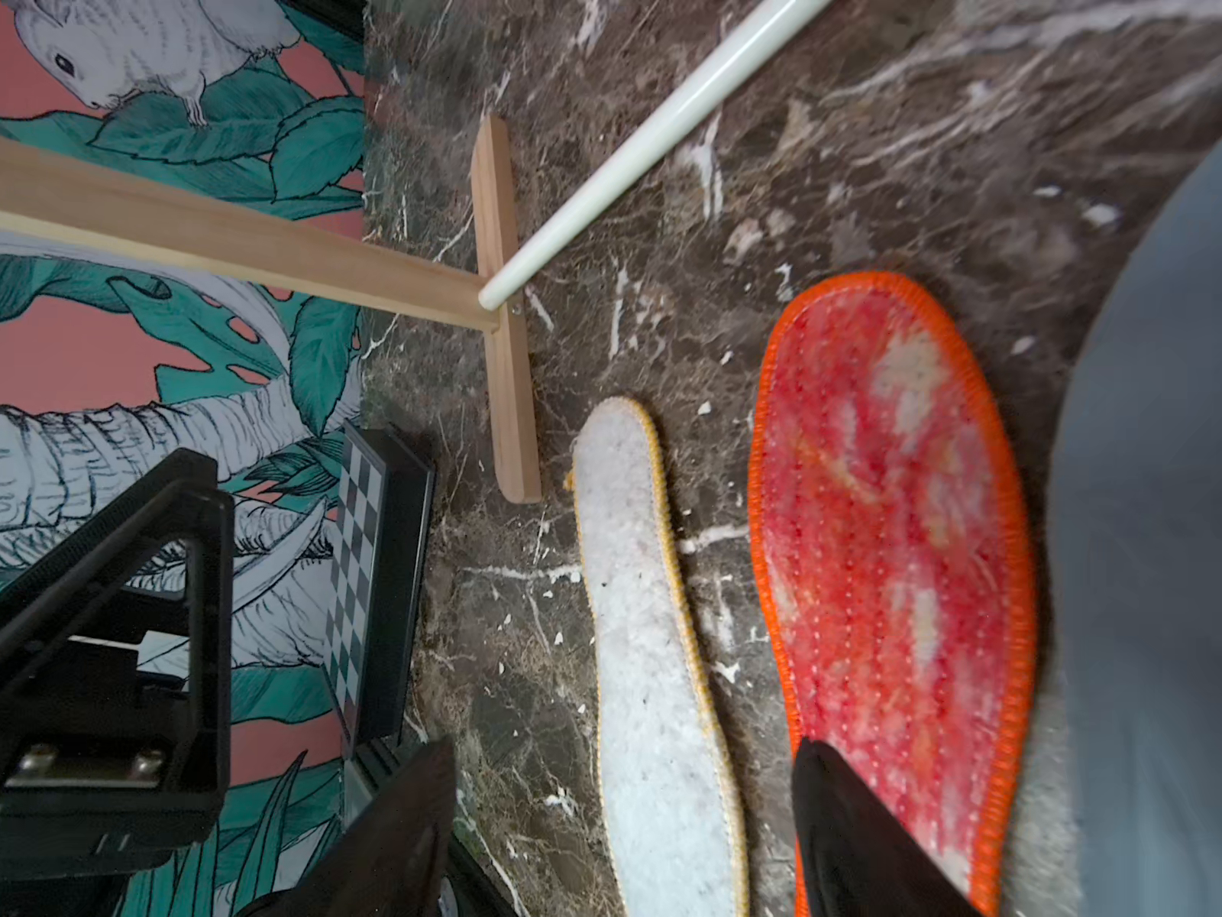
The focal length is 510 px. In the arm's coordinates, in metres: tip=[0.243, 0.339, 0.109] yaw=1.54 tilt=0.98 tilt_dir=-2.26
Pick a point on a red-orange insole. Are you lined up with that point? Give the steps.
Red-orange insole: at (892, 555)
Going straight down, the gripper lands at: (846, 672)
Offset right in the picture ≈ 0.014 m
Offset up in the picture ≈ 0.032 m
Picture right, in the arm's axes = (cos(yaw), sin(yaw)) = (cos(1.54), sin(1.54)) = (0.031, 1.000)
Picture up, in the arm's axes = (-sin(yaw), cos(yaw)) = (-1.000, 0.031)
Move = offset right × picture right + offset up × picture up = 0.014 × (0.031, 1.000) + 0.032 × (-1.000, 0.031) = (-0.032, 0.015) m
Target = tip + move = (0.243, 0.339) + (-0.032, 0.015) = (0.211, 0.354) m
Length of the move = √((-0.032)² + 0.015²) = 0.035 m
Lined up (within 0.02 m)? 0.035 ≥ 0.02, so no
